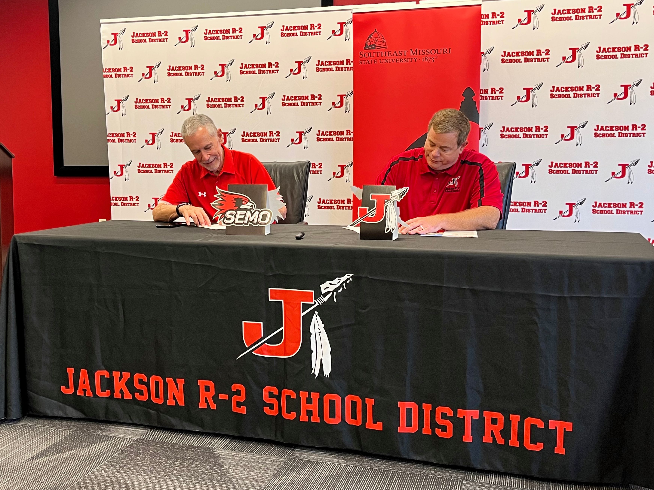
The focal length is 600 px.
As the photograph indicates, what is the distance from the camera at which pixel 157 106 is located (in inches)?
167

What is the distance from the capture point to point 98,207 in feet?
15.9

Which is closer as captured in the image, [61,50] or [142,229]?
[142,229]

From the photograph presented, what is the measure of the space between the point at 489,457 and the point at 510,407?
16 centimetres

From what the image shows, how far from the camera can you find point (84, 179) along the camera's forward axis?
4821mm

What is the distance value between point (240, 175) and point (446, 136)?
38.6 inches

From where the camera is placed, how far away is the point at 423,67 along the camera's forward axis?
11.7ft

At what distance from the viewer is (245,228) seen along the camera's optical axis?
200 cm

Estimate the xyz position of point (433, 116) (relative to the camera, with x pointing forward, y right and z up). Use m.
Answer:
(2.35, 0.41, 0.50)

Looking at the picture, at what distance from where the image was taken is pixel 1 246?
378cm

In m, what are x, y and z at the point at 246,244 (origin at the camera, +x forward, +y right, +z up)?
(1.84, -0.25, 0.00)

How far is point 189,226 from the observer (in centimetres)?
230

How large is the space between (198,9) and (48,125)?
5.20ft

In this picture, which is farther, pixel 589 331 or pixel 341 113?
pixel 341 113

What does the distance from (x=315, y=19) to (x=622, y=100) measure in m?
1.97

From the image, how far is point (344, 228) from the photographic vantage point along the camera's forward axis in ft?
7.25

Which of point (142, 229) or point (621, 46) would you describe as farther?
point (621, 46)

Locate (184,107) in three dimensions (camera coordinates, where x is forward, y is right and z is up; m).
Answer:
(4.21, -1.00, 0.96)

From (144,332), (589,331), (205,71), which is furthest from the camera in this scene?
(205,71)

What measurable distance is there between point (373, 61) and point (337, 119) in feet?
1.68

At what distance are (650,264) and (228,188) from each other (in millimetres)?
1286

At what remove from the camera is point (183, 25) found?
4.16 meters

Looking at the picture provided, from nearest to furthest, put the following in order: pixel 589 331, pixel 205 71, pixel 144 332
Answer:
pixel 589 331 < pixel 144 332 < pixel 205 71
